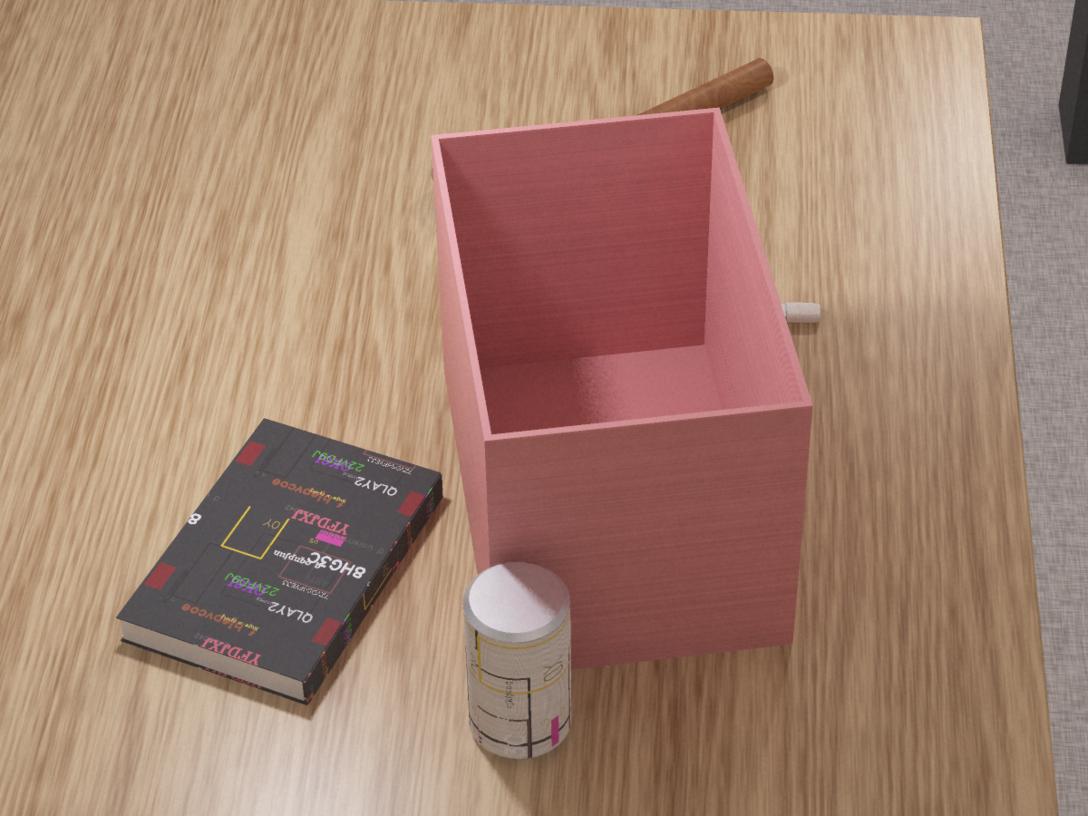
1. Is the gap between the camera and the plug at (801, 312) smaller than 3 meters? (yes/no)
Yes
2. Based on this photo, what's the distance between the can at (518, 659) and the plug at (801, 312)? Roughly is fine. Reply in plain English.
Close to 0.5 meters.
3. For this image, is the can at (518, 659) less than 3 meters away from the camera? (yes/no)
Yes
